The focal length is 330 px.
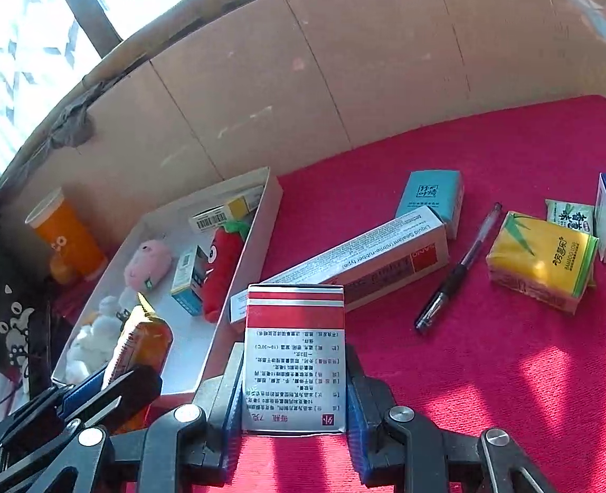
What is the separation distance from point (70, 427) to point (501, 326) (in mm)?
250

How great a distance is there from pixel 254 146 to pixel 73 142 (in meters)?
0.292

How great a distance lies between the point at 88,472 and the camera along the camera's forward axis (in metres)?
0.047

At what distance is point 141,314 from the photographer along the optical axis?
13.8cm

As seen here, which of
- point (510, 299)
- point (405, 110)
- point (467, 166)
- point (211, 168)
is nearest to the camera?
point (510, 299)

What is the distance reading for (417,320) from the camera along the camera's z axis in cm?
21.0

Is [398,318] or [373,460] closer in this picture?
[373,460]

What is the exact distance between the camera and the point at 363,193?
1.178 ft

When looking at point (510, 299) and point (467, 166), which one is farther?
point (467, 166)

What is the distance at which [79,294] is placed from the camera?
485 millimetres

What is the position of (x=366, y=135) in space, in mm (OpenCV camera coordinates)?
(90, -159, 439)

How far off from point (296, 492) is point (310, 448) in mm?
31

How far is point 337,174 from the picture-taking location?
0.415 meters

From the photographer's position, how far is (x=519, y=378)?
15.4cm

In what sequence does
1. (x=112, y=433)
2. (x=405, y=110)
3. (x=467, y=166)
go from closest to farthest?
(x=112, y=433) → (x=467, y=166) → (x=405, y=110)

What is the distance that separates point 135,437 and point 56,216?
513mm

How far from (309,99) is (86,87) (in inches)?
14.09

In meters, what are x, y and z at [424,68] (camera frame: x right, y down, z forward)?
(0.165, -0.244, 0.372)

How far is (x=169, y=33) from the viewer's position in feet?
1.205

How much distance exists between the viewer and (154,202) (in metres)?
0.507

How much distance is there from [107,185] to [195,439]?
53.6cm

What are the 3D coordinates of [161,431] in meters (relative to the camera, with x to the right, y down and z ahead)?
(-0.035, 0.045, 0.065)

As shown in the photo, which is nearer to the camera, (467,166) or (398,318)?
(398,318)
